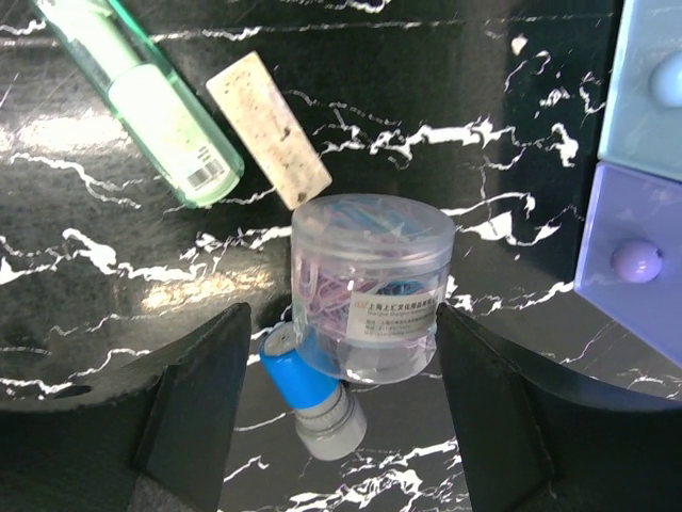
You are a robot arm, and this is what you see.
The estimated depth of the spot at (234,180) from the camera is 6.0 inches.
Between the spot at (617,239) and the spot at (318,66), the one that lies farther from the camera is the spot at (617,239).
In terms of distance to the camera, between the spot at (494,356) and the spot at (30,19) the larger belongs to the spot at (30,19).
